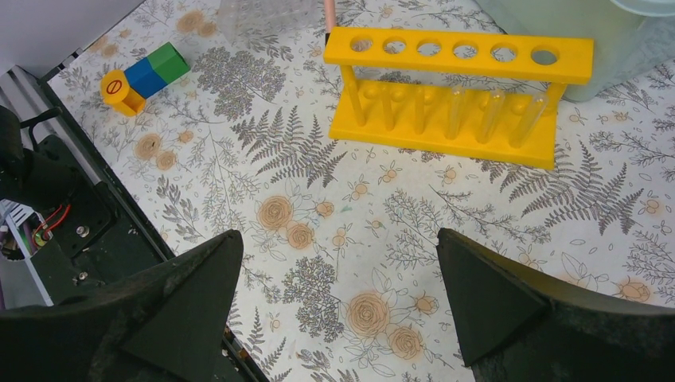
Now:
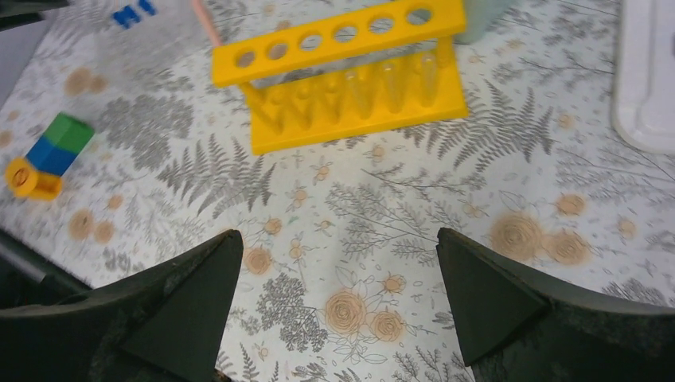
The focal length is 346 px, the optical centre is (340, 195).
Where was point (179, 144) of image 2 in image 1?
[262, 105]
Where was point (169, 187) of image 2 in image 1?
[240, 140]
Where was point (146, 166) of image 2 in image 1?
[224, 114]
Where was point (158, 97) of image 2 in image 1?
[257, 57]
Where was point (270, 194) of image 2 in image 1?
[332, 178]
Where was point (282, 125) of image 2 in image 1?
[367, 118]
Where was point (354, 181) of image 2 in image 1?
[418, 194]
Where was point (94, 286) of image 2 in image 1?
[139, 205]
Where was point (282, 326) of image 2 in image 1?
[301, 305]
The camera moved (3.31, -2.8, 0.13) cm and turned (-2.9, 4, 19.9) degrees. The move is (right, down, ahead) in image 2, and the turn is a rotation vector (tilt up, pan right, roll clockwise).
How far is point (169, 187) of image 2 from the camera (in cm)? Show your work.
Match in image 1: (240, 140)
Lens distortion: small
With the camera's turn undone = (240, 140) rotated by (2.9, -4, -19.9) degrees = (197, 164)
Disparity in x = 197 - 169 = 28 px
Pixels from centre = 197 - 340 = -143 px
Depth = (focal length × move right - pixels from centre × move ahead) / disparity = (346 × 3.31 - (-143) × 0.13) / 28 = (1145.26 - (-18.59)) / 28 = 1163.85 / 28 = 41.6 cm
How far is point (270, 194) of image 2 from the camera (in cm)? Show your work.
Match in image 1: (332, 178)
Lens distortion: small
With the camera's turn undone = (332, 178) rotated by (2.9, -4, -19.9) degrees = (300, 169)
Disparity in x = 300 - 270 = 30 px
Pixels from centre = 300 - 340 = -40 px
Depth = (focal length × move right - pixels from centre × move ahead) / disparity = (346 × 3.31 - (-40) × 0.13) / 30 = (1145.26 - (-5.2)) / 30 = 1150.46 / 30 = 38.3 cm
